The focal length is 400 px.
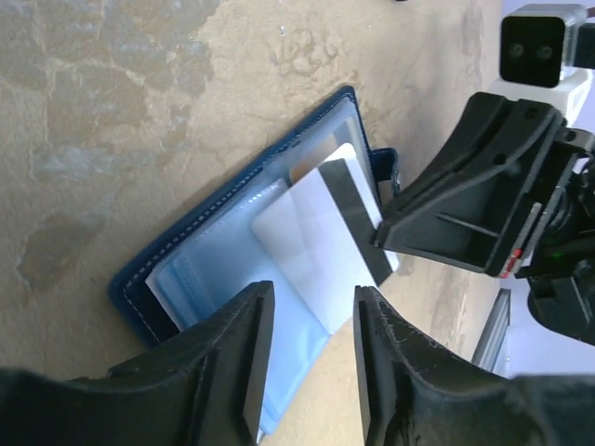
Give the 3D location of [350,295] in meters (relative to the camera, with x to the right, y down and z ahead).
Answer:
(0.026, 0.036, 0.196)

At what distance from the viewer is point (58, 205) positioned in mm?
111

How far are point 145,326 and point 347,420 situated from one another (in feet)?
0.56

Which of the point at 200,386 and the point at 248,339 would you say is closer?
the point at 200,386

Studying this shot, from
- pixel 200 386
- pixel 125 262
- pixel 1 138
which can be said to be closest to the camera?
pixel 200 386

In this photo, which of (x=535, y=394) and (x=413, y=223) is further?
(x=413, y=223)

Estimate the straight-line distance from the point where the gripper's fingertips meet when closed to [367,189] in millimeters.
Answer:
64

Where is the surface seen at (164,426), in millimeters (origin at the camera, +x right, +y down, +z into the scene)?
(-17, 27, 54)

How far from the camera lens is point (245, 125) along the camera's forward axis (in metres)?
0.16

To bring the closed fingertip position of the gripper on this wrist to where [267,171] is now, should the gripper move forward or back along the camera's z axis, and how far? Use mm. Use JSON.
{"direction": "forward", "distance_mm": 18}

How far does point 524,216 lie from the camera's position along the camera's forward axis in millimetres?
214

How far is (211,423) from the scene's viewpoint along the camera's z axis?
0.07 meters

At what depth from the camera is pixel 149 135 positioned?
0.13m

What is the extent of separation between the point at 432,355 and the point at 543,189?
0.613ft

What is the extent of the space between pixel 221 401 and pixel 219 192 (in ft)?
0.28

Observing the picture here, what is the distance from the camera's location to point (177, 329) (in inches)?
5.46

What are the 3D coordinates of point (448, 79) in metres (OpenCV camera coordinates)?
(0.136, -0.129, 0.347)

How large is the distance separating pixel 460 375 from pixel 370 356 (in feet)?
0.11

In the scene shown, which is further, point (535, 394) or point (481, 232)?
point (481, 232)

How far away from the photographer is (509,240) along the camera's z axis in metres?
0.22

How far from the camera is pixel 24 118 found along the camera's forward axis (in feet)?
0.34

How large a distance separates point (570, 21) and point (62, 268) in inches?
10.38

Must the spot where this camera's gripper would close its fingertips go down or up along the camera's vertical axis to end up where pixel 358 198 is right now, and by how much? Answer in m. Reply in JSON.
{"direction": "up", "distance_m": 0.037}

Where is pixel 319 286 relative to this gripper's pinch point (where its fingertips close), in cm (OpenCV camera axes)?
(0.4, 0.4, 3.7)

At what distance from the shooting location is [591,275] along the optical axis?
0.869ft

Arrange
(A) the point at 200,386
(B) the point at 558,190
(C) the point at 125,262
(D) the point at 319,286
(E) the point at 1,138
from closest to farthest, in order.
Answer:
1. (A) the point at 200,386
2. (E) the point at 1,138
3. (C) the point at 125,262
4. (D) the point at 319,286
5. (B) the point at 558,190
